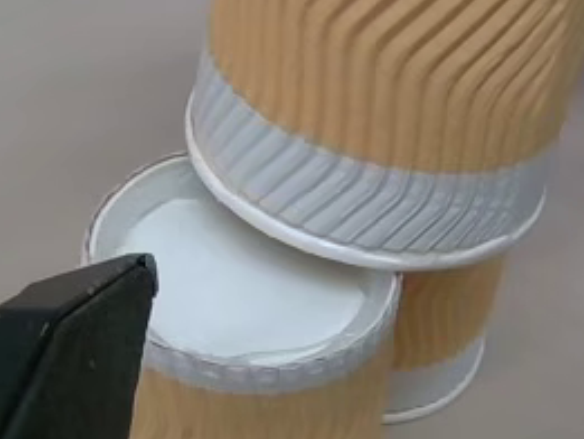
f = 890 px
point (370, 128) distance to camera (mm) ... 139
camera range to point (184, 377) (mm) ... 137
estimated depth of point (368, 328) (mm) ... 144
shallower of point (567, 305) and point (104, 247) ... point (104, 247)
